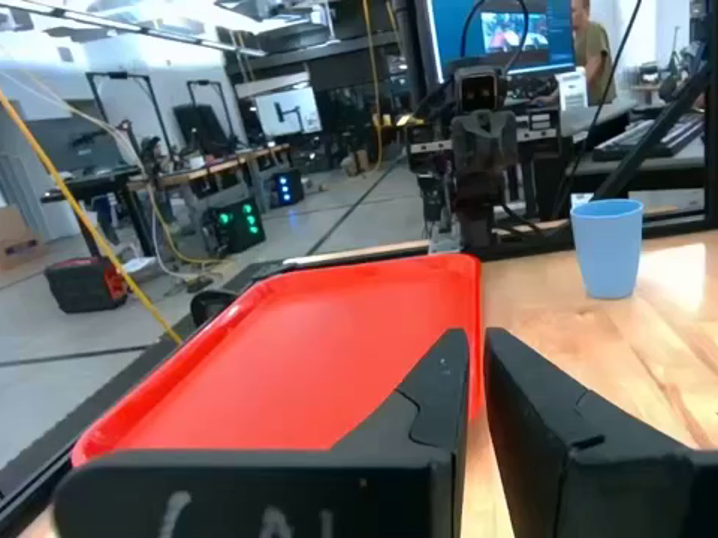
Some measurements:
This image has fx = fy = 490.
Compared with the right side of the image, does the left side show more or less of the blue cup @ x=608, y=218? Less
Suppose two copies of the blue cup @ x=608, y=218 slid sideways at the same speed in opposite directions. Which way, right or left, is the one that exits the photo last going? Left
